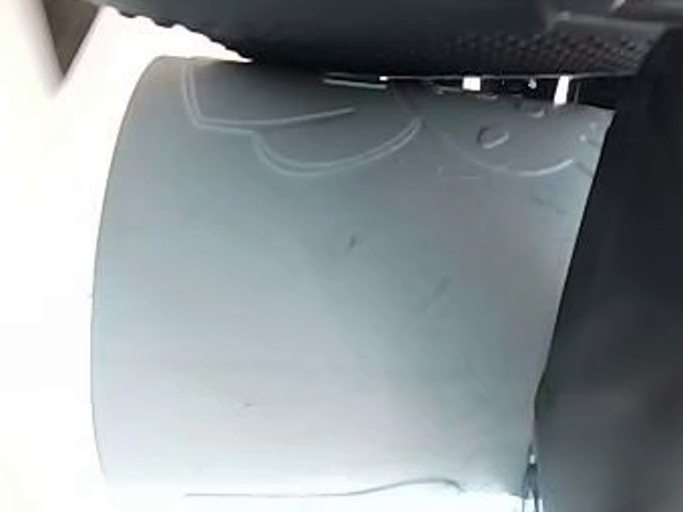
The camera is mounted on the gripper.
(1) Tell me how far into the scene the cup at 330,312 sits, measured from the camera. Give it in cm. Round it.
Solution: around 8 cm
(2) How much distance separates the camera from the surface at 459,320 (cm)? Round it.
Solution: around 7 cm
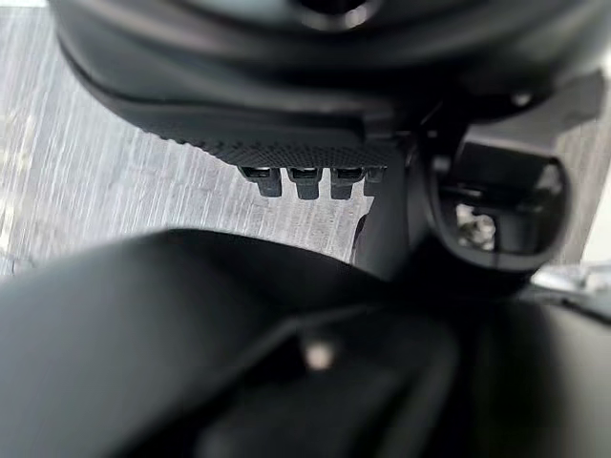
(3) Tell me how far into the scene the surface at 34,186 sits, measured from the camera. Give it in cm. Round it.
Solution: around 77 cm
(4) How much distance separates the camera from the grey striped floor at 115,191 (cm)? Round it.
Solution: around 71 cm
